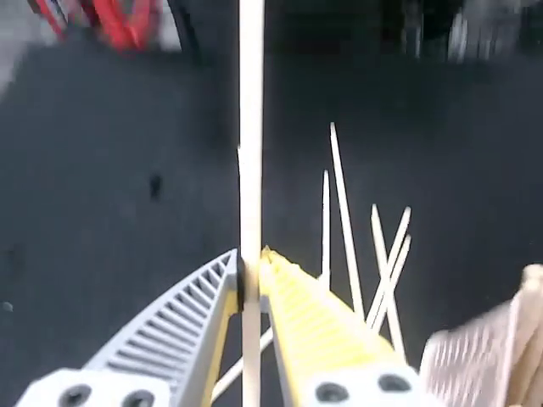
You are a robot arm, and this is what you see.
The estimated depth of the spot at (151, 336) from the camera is 91 millimeters.
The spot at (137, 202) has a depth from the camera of 404 millimeters.
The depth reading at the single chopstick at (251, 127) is 116 millimeters.
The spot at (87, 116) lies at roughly 463 millimeters from the camera.
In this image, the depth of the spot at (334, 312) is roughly 99 millimeters.
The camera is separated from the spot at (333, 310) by 100 millimeters.
